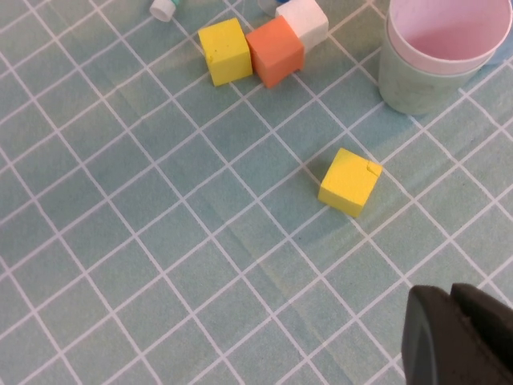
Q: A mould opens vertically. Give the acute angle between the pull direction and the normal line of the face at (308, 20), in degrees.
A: approx. 7 degrees
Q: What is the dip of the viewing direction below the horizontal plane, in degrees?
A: approx. 72 degrees
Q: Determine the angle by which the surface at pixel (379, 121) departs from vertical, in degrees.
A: approx. 90 degrees
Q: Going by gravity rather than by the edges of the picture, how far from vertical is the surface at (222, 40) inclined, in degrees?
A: approx. 90 degrees
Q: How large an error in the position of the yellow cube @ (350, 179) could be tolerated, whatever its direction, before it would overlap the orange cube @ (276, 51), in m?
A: approx. 0.087m
